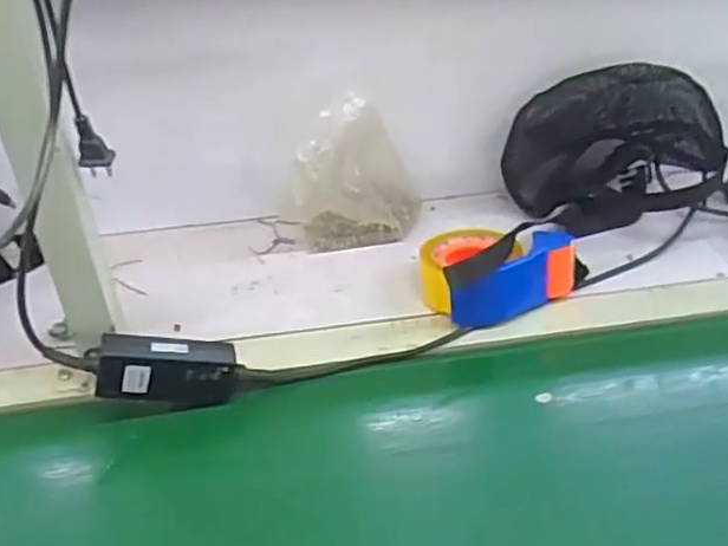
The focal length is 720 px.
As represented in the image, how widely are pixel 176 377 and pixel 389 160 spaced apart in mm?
364

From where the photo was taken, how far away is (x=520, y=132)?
0.863 meters

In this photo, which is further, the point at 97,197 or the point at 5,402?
the point at 97,197

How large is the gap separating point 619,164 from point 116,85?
0.633 metres

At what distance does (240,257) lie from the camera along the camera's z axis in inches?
33.43

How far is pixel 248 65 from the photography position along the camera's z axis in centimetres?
85.2

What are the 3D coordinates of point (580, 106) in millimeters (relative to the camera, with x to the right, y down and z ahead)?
(255, -195, 841)

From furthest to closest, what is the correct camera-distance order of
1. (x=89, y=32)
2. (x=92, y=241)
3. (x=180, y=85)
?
(x=180, y=85), (x=89, y=32), (x=92, y=241)

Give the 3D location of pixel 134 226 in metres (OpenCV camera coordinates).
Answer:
(-0.276, -0.056, 0.862)

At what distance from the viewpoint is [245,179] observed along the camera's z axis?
0.900 metres

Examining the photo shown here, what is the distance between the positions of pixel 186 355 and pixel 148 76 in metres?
0.346

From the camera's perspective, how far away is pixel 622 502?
0.653 metres

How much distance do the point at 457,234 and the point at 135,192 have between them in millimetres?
382

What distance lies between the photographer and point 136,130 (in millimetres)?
818

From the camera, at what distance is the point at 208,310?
76.4 cm

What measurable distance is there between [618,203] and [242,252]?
1.575 ft

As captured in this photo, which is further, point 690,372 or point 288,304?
point 288,304

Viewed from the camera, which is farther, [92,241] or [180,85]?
[180,85]

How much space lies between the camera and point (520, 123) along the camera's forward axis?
86.3 cm

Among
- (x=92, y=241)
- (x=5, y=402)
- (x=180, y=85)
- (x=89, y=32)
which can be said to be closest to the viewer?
(x=92, y=241)

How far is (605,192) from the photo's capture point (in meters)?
0.942

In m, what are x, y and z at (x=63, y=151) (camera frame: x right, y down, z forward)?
(-0.228, -0.092, 0.545)

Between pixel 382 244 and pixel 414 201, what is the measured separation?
0.077 m
